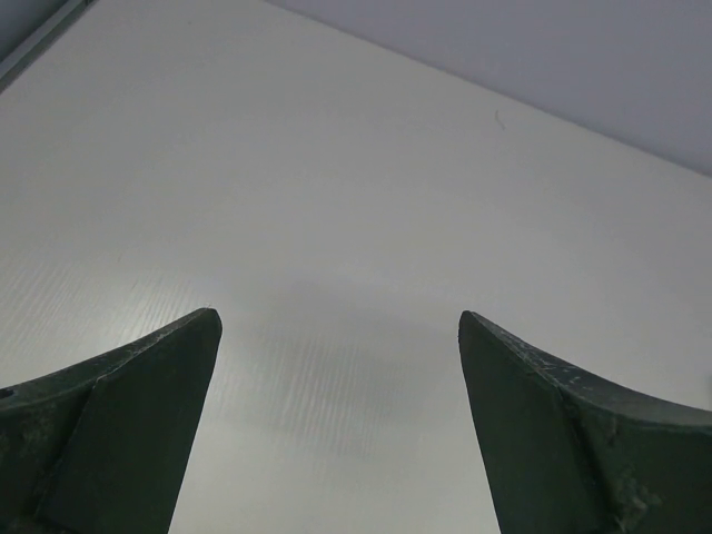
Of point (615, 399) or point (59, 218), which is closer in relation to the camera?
point (615, 399)

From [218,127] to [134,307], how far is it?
199mm

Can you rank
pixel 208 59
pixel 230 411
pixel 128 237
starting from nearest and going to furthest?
pixel 230 411, pixel 128 237, pixel 208 59

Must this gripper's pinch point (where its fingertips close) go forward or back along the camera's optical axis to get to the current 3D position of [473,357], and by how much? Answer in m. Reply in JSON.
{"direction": "back", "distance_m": 0.019}

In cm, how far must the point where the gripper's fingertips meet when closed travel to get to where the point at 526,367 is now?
6.6

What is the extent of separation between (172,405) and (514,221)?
0.429m

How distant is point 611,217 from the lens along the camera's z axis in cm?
52.5

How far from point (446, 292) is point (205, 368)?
0.288 m

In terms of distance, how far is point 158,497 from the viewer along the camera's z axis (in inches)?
4.20

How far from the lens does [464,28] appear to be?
1.761 ft

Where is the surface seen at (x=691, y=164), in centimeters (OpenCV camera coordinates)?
(50.0, -15.7, 63.9)

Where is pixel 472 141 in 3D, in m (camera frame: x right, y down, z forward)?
(0.141, -0.154, 0.522)

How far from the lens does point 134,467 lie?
9.5 centimetres

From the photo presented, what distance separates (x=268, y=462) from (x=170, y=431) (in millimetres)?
189

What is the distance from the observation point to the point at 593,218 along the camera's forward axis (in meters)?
0.515

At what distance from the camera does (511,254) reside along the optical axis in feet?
1.458

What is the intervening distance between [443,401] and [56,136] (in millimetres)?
385

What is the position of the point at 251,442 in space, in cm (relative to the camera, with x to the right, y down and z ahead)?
(-6.8, 11.3, 28.6)

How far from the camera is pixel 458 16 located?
1.724 feet

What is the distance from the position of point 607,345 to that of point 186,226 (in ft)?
1.322

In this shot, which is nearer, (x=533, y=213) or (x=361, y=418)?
(x=361, y=418)

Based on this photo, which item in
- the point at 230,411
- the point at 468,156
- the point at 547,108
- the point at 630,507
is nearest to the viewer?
the point at 630,507

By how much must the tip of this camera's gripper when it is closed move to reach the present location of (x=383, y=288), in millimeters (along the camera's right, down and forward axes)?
(23, -3, 228)

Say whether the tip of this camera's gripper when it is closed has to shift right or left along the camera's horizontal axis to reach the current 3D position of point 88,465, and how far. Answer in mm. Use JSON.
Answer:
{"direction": "left", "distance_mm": 50}

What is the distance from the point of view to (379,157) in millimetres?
461

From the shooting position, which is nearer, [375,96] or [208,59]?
[208,59]

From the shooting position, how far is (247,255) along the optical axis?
1.168 ft
